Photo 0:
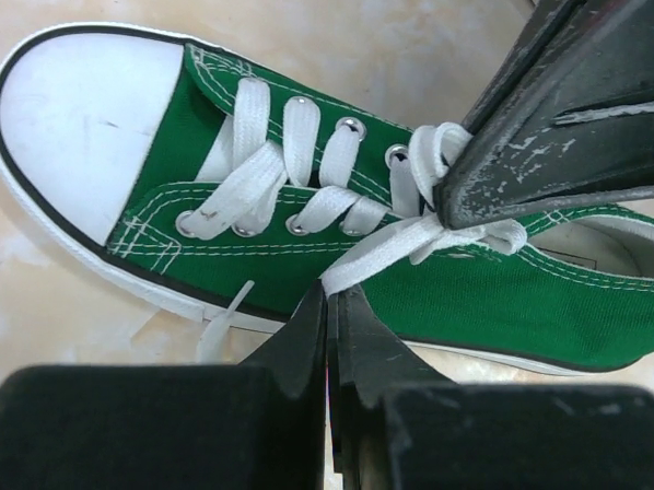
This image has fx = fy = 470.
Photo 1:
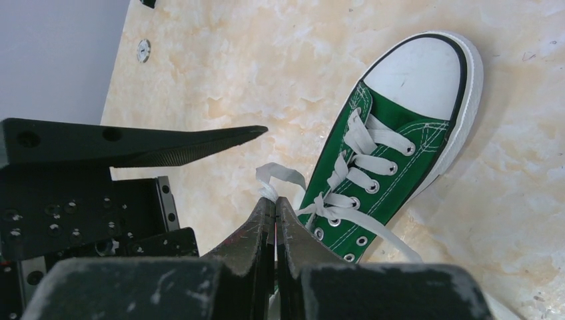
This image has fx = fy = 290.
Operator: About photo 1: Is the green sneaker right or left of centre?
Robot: right
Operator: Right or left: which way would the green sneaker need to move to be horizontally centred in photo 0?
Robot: right
